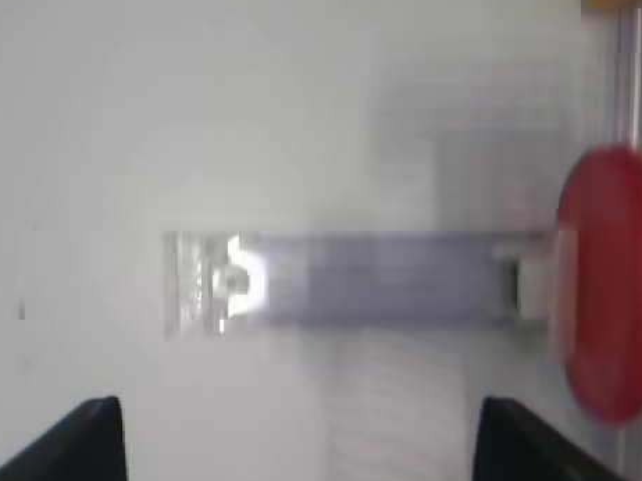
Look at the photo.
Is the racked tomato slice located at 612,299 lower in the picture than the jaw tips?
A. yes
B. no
B

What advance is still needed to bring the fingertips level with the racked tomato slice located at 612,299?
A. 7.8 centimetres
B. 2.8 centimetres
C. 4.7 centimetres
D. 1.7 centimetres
A

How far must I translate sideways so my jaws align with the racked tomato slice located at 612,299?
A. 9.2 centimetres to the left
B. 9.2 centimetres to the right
B

